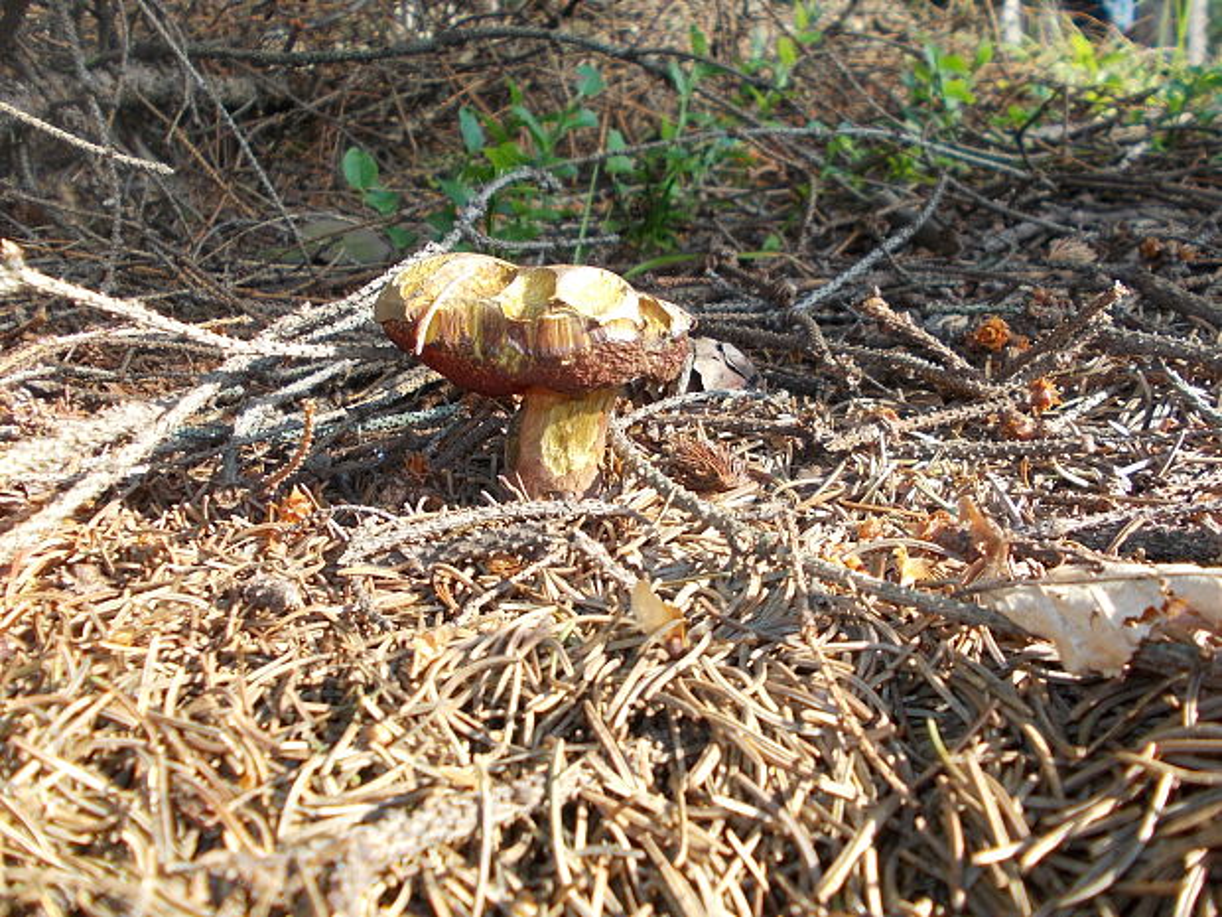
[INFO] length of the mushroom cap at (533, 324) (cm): 7.9
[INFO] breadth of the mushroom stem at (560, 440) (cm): 2.7
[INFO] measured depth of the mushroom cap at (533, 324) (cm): 26.0
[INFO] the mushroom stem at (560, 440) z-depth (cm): 29.3
